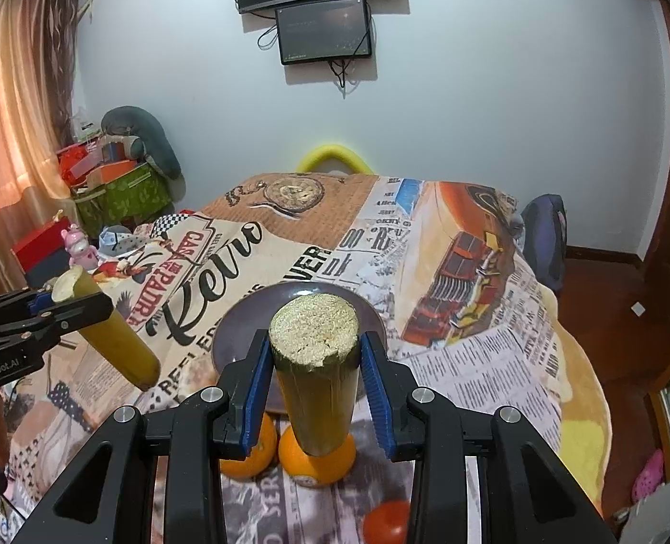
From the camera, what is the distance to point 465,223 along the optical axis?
1.602 feet

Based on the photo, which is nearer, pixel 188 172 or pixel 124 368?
pixel 124 368

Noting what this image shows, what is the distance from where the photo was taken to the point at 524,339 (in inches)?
11.87

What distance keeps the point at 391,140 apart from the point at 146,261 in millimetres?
1137

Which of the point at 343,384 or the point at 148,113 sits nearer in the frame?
the point at 343,384

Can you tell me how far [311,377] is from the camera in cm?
10.3

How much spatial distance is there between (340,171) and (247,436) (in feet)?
4.472

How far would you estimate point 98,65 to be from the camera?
3.447 ft

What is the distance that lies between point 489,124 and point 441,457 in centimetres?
141.8

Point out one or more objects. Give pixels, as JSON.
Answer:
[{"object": "red tomato-like fruit", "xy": [387, 527]}]

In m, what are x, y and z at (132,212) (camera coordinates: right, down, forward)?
(-1.044, -0.307, 1.248)

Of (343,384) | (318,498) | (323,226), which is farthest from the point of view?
(323,226)

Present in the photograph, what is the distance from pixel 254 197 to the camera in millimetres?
594

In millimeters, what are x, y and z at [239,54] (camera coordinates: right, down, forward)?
(-430, -1027, 1059)

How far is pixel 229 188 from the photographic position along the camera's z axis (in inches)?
58.87

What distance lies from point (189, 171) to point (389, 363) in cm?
171.0

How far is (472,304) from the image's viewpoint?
1.169 ft

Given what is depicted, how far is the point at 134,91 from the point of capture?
117.9 centimetres
